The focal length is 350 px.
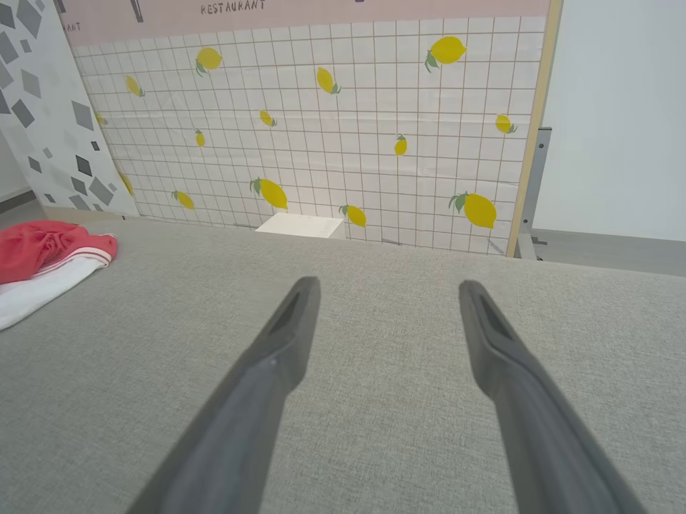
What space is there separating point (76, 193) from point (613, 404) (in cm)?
167.5

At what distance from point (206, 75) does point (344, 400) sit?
956 mm

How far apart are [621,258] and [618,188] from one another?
0.731 feet

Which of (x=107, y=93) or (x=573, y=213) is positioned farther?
(x=107, y=93)

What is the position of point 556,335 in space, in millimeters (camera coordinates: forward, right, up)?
(280, 180, -66)

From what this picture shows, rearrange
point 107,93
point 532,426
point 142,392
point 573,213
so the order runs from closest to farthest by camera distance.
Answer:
1. point 532,426
2. point 142,392
3. point 573,213
4. point 107,93

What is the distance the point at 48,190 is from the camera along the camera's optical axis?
4.673 ft

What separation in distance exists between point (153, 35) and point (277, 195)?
0.50m

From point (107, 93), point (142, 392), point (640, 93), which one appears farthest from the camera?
point (107, 93)

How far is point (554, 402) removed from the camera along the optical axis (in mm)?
64

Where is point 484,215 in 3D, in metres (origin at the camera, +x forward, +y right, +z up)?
(0.860, 0.358, 0.104)

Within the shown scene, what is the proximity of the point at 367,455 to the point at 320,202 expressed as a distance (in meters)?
0.85

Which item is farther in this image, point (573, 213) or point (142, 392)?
point (573, 213)

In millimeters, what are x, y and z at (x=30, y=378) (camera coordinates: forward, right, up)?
(303, -254, -99)

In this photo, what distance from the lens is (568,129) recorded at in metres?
0.84

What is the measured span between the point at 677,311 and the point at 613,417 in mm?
166

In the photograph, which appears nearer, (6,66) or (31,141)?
(6,66)

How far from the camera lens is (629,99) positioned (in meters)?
0.76

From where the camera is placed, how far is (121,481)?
0.732 ft

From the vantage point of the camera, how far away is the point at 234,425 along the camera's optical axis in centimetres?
6.8

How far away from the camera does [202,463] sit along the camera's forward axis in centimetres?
6.1

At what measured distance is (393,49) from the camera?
744 mm

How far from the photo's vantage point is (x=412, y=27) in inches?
27.96
